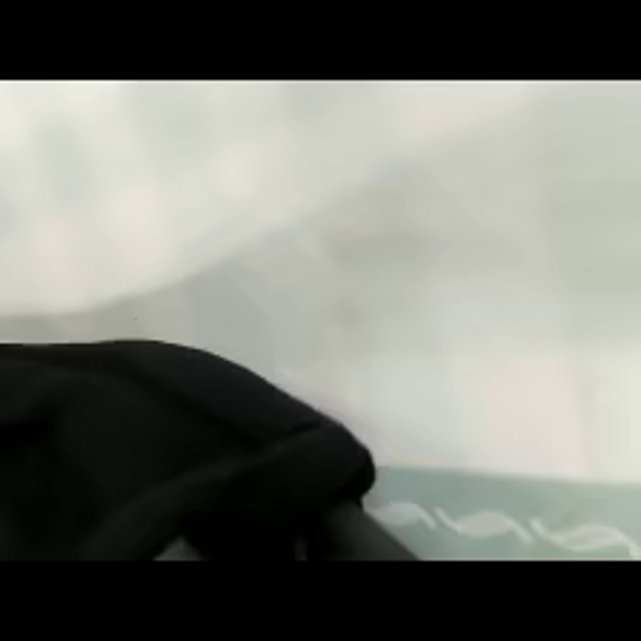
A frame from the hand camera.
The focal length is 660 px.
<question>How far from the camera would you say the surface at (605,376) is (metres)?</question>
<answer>Roughly 0.193 m</answer>
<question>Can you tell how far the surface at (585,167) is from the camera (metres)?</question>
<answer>Roughly 0.175 m</answer>
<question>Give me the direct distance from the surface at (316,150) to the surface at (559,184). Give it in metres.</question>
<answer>Roughly 0.081 m</answer>
